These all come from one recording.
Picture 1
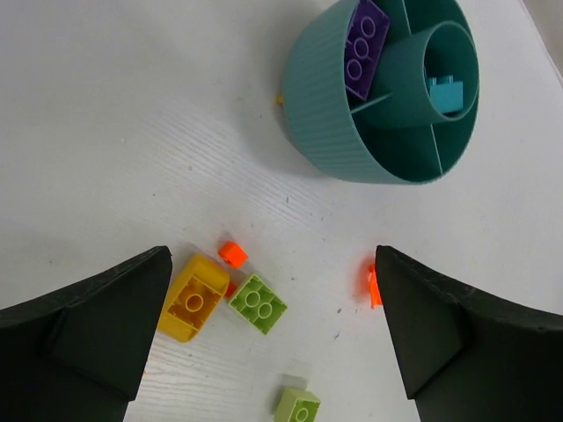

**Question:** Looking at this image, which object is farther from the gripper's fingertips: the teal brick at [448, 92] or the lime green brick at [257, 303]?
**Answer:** the teal brick

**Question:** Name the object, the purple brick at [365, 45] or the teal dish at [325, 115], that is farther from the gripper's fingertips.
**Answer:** the purple brick

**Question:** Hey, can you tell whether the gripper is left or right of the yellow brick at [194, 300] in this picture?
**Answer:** right

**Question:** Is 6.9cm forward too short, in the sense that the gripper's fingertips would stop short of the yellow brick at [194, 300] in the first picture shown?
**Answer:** nope

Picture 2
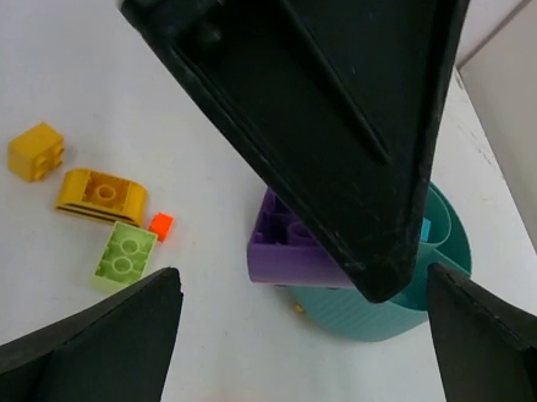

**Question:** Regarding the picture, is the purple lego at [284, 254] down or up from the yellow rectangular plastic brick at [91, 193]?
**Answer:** down

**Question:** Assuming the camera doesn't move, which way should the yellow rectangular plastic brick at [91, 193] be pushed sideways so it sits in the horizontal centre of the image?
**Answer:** right

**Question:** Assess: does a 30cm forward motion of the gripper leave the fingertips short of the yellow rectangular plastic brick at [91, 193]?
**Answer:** nope

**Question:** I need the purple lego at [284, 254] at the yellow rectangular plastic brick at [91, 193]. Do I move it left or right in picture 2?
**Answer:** left

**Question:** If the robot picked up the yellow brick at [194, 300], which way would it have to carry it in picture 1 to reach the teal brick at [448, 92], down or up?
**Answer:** up

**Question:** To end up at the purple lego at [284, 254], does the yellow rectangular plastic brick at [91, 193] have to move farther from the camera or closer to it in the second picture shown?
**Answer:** closer

